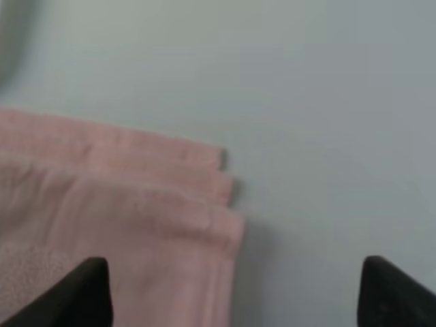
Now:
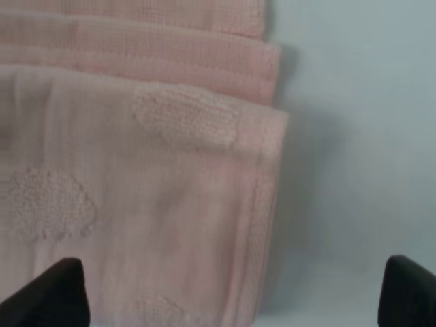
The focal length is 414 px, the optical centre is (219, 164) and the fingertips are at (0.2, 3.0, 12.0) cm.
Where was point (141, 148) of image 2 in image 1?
[136, 231]
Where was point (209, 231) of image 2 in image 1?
[183, 305]
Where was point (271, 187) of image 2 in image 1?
[231, 268]
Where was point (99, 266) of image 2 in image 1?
out of view
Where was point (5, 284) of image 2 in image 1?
out of view
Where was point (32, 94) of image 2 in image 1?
[56, 185]
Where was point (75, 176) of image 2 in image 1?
[73, 256]
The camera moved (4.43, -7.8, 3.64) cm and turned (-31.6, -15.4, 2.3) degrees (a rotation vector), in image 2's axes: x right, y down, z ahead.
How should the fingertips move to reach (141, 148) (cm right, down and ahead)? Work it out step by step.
Same point in image 1: (136, 231)
Lens distortion: small
With the camera's turn undone = (136, 231) rotated by (31.6, 15.4, -2.3) degrees = (248, -6)
Shift in y = -6 - 148 = -154 px
Pixels from centre = -6 - 164 = -170 px
Depth = (focal length · move down - pixels from centre · move ahead) / shift = (414 · (-7.8) - (-170) · 3.64) / (-154) = (-3229.2 - (-618.8)) / (-154) = -2610.4 / (-154) = 17.0 cm
Right of the camera = (x - centre x) · depth / focal length = (141 - 219) · 17.0 / 414 = -3.2 cm
Down from the camera = (y - centre y) · depth / focal length = (148 - 164) · 17.0 / 414 = -0.7 cm
Offset = (right, down, depth) - fingertips = (-3.2, -0.7, 17.0) - (0.2, 3.0, 12.0) = (-3.4, -3.7, 5.0) cm
Would the fingertips close on that exact spot? no
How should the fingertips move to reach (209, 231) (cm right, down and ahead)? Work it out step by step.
Same point in image 1: (183, 305)
Lens distortion: small
With the camera's turn undone = (183, 305) rotated by (31.6, 15.4, -2.3) degrees = (298, 68)
Shift in y = 68 - 231 = -163 px
Pixels from centre = 68 - 164 = -96 px
Depth = (focal length · move down - pixels from centre · move ahead) / shift = (414 · (-7.8) - (-96) · 3.64) / (-163) = (-3229.2 - (-349.44)) / (-163) = -2879.76 / (-163) = 17.7 cm
Right of the camera = (x - centre x) · depth / focal length = (209 - 219) · 17.7 / 414 = -0.4 cm
Down from the camera = (y - centre y) · depth / focal length = (231 - 164) · 17.7 / 414 = 2.9 cm
Offset = (right, down, depth) - fingertips = (-0.4, 2.9, 17.7) - (0.2, 3.0, 12.0) = (-0.6, -0.1, 5.7) cm
Would the fingertips close on that exact spot? no
